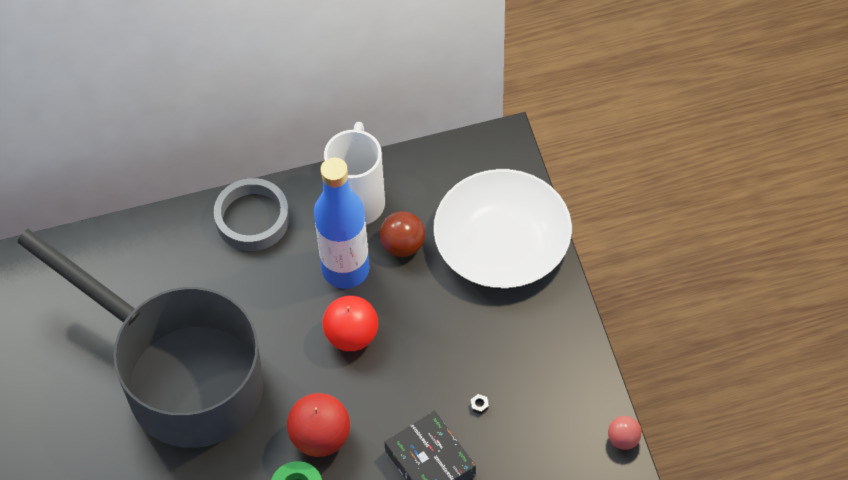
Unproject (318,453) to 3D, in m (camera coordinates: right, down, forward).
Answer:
(-0.124, 0.250, 2.356)

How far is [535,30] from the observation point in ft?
11.350

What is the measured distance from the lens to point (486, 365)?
244.8cm

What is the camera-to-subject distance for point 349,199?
236.8 centimetres

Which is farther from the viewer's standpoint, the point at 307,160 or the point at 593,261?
the point at 593,261

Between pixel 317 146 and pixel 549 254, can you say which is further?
pixel 317 146

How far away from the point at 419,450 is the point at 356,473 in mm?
82

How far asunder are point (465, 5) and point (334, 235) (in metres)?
0.413

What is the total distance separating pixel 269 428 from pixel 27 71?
1.769 ft

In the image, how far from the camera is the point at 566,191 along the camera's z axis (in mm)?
3293

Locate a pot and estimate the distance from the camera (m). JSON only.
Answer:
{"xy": [176, 356], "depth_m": 2.460}

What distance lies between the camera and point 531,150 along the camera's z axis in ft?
8.547

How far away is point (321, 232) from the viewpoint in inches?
94.78

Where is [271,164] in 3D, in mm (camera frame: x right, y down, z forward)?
(-214, -106, 2819)

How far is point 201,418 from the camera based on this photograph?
2.333 meters

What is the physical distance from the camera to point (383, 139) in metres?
2.843

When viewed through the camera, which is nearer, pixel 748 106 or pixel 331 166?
pixel 331 166

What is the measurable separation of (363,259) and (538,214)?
0.238 meters
